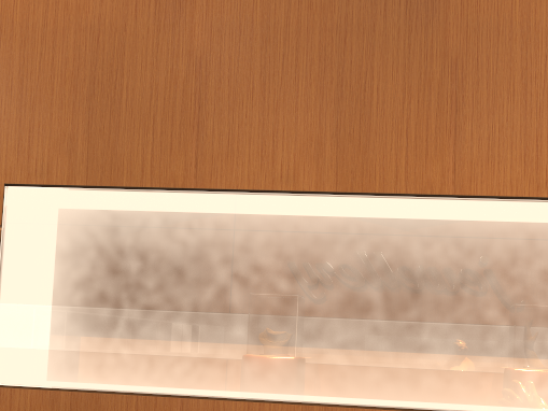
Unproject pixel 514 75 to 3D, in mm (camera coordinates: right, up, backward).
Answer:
(454, 244, -1822)

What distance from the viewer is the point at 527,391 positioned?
5.68 ft

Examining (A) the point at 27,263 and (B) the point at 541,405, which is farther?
(A) the point at 27,263

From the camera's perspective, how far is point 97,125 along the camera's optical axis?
6.34ft

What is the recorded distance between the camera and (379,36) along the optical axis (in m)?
1.87

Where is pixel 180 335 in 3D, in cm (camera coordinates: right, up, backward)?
(-18, -25, -184)

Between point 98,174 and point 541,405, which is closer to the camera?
point 541,405

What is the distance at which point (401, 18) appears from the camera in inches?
73.7

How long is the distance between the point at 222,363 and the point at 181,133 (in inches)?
18.1

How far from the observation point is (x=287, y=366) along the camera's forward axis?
5.92 ft

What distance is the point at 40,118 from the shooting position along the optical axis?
195 centimetres

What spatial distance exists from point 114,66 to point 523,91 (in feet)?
2.64

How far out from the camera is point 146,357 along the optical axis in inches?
72.8

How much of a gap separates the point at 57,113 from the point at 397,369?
2.79ft

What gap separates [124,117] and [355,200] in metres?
0.49

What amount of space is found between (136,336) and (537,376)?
30.2 inches

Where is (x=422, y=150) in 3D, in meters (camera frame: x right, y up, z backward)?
(0.28, 0.10, -1.83)

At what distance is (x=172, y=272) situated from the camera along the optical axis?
1.87 meters

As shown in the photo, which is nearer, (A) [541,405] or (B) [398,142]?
(A) [541,405]

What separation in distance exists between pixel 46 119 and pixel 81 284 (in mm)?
343

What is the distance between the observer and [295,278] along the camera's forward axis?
6.00 ft
